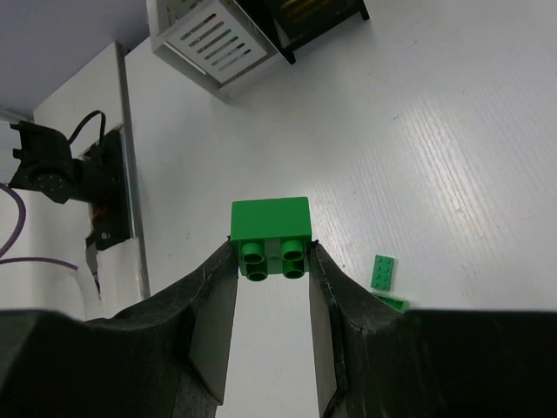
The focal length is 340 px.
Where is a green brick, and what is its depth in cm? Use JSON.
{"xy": [270, 228], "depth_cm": 13.4}
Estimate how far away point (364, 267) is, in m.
0.34
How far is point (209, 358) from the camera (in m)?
0.09
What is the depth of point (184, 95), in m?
0.53
